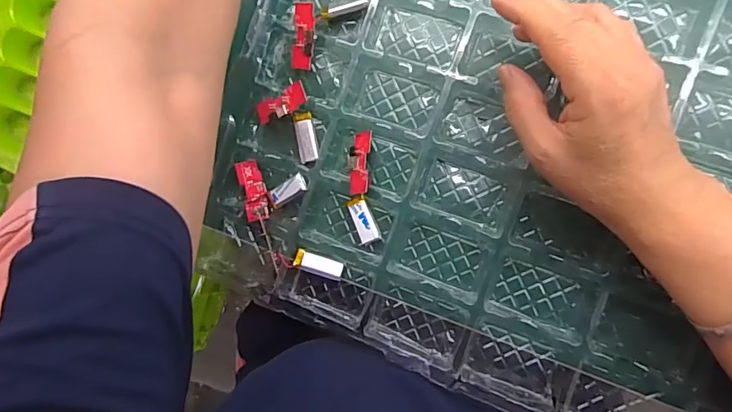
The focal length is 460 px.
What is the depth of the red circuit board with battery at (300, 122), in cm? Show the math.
Edges: (285, 87), (307, 164)
True size ≈ 5.6 cm
Size in the image = sqrt((307 - 285)^2 + (164 - 87)^2) = 80 px
Depth = focal length * true size / size in the image = 460 * 5.6 / 80 = 32.2 cm
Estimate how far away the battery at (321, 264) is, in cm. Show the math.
Edges: (295, 257), (342, 273)
True size ≈ 3.5 cm
Size in the image = sqrt((342 - 295)^2 + (273 - 257)^2) = 50 px
Depth = focal length * true size / size in the image = 460 * 3.5 / 50 = 32.2 cm
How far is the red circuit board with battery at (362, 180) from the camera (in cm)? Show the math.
Edges: (356, 134), (366, 245)
True size ≈ 7.7 cm
Size in the image = sqrt((366 - 356)^2 + (245 - 134)^2) = 111 px
Depth = focal length * true size / size in the image = 460 * 7.7 / 111 = 31.9 cm
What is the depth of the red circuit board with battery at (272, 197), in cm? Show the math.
Edges: (243, 202), (307, 187)
True size ≈ 4.7 cm
Size in the image = sqrt((307 - 243)^2 + (202 - 187)^2) = 66 px
Depth = focal length * true size / size in the image = 460 * 4.7 / 66 = 32.8 cm
